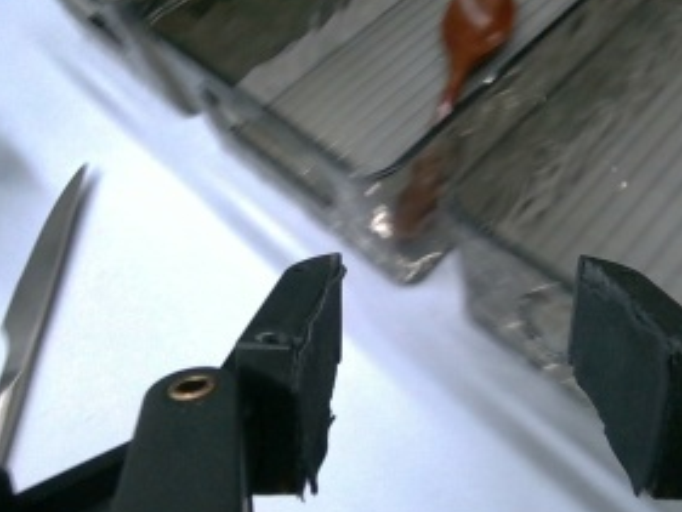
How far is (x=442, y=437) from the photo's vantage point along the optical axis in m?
0.190

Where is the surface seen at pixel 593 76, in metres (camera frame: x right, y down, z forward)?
(0.128, -0.091, 0.253)

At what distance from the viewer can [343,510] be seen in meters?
0.188

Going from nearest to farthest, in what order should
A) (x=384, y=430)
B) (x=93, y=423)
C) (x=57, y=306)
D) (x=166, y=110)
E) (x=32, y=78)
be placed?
(x=384, y=430)
(x=93, y=423)
(x=57, y=306)
(x=166, y=110)
(x=32, y=78)

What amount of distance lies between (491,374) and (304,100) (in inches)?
7.49

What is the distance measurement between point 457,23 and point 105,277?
0.752 feet

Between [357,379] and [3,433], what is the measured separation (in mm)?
154

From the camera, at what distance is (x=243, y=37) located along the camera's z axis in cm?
30.1

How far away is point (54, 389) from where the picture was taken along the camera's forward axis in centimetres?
24.9

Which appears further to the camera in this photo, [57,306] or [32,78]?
[32,78]

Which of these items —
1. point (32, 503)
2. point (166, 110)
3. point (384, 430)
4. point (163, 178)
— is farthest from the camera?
point (166, 110)

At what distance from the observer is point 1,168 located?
34.3cm

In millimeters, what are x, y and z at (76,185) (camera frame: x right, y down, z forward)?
(-146, -39, 312)

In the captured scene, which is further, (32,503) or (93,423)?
(93,423)

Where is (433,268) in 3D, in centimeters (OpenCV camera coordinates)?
(4.1, 0.5, 22.7)

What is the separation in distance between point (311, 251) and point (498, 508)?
13.4 centimetres

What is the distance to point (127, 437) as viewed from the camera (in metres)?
0.227

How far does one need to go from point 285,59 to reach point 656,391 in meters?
0.292

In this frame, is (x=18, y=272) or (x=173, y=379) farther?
(x=18, y=272)

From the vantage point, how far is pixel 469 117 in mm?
177

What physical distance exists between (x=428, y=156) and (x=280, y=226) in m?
0.106

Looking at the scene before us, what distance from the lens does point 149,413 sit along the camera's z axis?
66 mm

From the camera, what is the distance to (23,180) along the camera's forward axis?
332 millimetres
